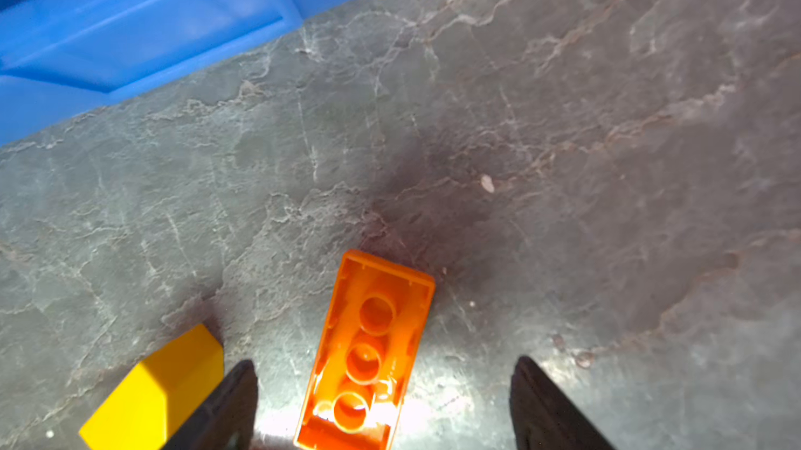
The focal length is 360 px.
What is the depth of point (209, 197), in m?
0.143
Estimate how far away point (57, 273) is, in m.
0.152
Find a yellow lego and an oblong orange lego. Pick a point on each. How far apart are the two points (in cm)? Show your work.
Yellow lego: at (172, 381), depth: about 11.6 cm
Oblong orange lego: at (384, 294), depth: about 12.0 cm
Difference across the image: about 7.2 cm
Depth difference = 12.0 - 11.6 = 0.4 cm
Distance = sqrt(difference across the image^2 + depth difference^2) = sqrt(7.2^2 + 0.4^2) = 7.2 cm
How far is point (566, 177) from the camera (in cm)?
12.4
